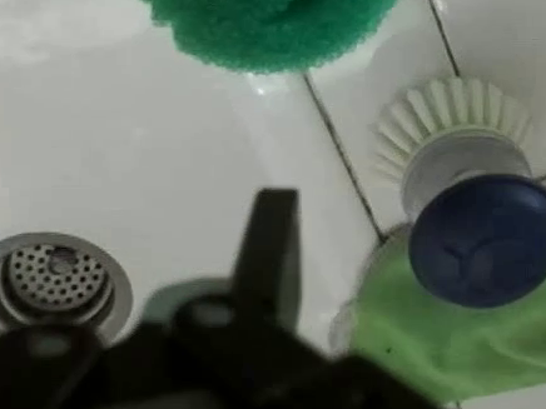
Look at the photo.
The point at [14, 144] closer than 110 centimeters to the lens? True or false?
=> True
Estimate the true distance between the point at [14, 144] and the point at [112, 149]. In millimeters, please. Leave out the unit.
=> 60
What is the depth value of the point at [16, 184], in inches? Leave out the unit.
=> 25
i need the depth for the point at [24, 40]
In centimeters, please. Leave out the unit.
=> 56
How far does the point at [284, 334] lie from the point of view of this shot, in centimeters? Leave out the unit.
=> 11
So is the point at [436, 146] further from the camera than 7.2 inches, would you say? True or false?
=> True
